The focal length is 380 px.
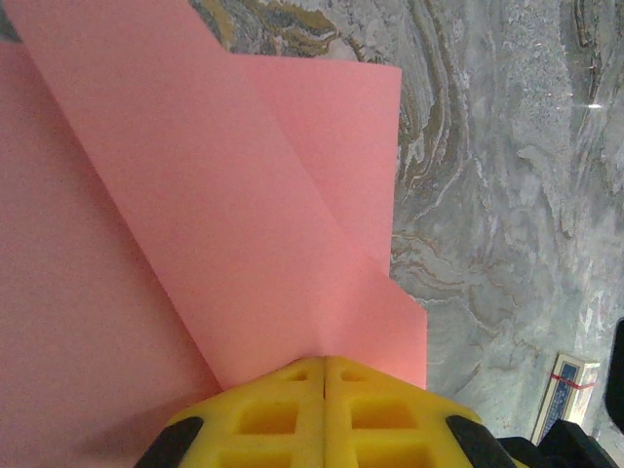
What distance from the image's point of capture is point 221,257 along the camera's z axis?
6.7 cm

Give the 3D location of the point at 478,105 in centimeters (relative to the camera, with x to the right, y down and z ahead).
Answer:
(5.5, -4.4, 13.0)

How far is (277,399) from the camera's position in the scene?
70 mm

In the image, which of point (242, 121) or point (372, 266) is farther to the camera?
point (372, 266)

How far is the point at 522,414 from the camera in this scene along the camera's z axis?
10.01 inches

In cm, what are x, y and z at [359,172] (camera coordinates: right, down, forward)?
(1.0, -1.4, 8.8)

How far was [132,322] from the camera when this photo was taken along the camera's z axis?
66mm

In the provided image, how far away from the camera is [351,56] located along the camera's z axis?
87 millimetres

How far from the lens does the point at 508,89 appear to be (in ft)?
0.470

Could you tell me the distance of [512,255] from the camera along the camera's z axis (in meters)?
0.181

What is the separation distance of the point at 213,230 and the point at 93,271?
0.064 feet

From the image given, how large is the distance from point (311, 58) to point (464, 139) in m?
0.071

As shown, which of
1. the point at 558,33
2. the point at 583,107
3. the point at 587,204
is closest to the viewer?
the point at 558,33

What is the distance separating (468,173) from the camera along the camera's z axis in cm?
13.6

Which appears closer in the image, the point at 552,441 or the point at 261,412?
the point at 261,412

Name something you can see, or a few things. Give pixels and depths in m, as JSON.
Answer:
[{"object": "paper", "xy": [225, 215], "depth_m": 0.065}]

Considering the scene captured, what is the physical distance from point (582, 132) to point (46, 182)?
25.5 cm
